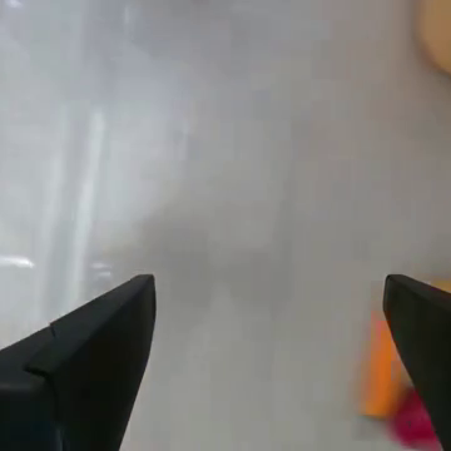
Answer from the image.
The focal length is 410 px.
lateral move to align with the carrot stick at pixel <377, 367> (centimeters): 6.6 to the right
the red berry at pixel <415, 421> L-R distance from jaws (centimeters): 8.1 to the right
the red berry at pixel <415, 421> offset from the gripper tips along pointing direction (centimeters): 6.2
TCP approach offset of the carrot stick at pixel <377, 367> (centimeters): 8.1
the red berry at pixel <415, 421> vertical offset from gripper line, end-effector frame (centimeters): 10.5 down
